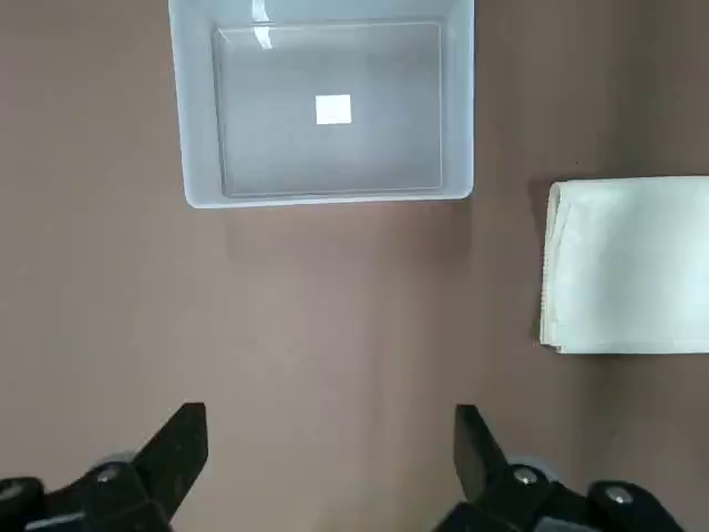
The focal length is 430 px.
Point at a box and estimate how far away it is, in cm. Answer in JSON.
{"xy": [331, 110], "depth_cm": 56.4}
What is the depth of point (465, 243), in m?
0.59
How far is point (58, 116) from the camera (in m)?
0.56
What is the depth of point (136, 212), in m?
0.58
